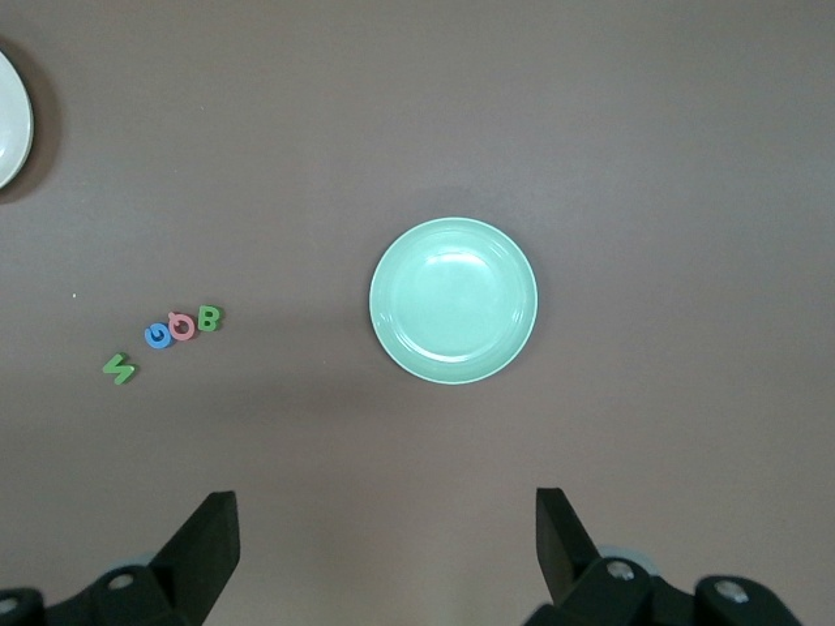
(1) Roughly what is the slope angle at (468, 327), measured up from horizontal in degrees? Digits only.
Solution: 1
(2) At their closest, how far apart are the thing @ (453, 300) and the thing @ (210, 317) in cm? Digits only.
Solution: 18.2
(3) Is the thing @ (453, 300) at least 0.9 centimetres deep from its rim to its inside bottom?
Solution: yes
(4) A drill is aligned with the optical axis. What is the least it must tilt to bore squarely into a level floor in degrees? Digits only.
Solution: 7
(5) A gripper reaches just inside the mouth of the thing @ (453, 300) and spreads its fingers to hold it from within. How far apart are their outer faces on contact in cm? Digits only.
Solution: 18.5
